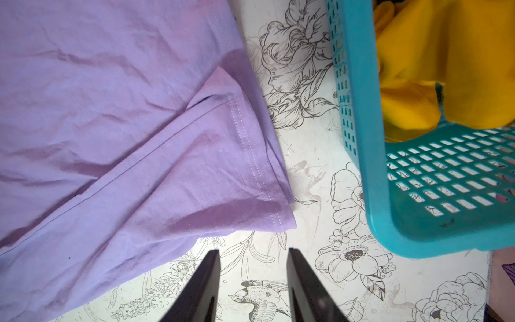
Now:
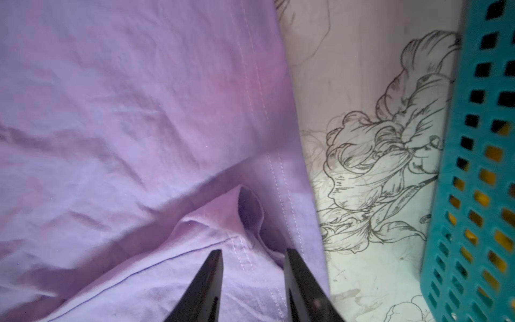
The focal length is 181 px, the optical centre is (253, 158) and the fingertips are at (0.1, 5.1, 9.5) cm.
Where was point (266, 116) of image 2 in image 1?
[216, 19]
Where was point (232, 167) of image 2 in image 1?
[202, 60]
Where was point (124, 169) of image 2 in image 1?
[137, 73]
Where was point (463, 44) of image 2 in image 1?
out of view
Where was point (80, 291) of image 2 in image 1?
[112, 169]
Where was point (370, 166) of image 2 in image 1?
[290, 58]
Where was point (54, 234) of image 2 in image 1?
[90, 131]
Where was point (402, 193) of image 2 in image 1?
[316, 75]
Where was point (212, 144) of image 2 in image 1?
[189, 45]
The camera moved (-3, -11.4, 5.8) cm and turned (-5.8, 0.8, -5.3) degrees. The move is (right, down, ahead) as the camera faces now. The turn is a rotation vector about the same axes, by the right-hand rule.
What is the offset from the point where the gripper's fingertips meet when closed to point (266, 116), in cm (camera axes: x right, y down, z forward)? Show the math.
Match in image 1: (216, 19)
Lens distortion: small, but non-square pixels can throw off triangulation
Estimated depth ≈ 10.7 cm
Right of the camera ≈ 0.8 cm
Down from the camera ≈ -2.3 cm
From the fingertips = (right, down, depth) - fingertips = (0.8, -2.3, 10.7) - (0.1, 5.1, 9.5) = (0.7, -7.4, 1.2) cm
Between the fingers? no
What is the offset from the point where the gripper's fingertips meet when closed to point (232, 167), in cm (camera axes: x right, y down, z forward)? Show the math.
Match in image 1: (202, 60)
Lens distortion: small, but non-square pixels can throw off triangulation
Estimated depth ≈ 11.6 cm
Right of the camera = (x - centre x) × depth / focal length = (232 - 253) × 11.6 / 181 = -1.3 cm
Down from the camera = (y - centre y) × depth / focal length = (167 - 158) × 11.6 / 181 = 0.6 cm
From the fingertips = (right, down, depth) - fingertips = (-1.3, 0.6, 11.6) - (0.1, 5.1, 9.5) = (-1.4, -4.5, 2.1) cm
Between the fingers? no
